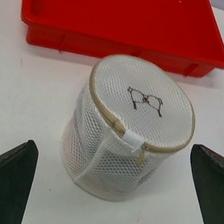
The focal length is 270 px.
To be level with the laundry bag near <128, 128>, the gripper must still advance 10.4 cm.
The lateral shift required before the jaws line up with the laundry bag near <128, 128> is 1.0 cm right.
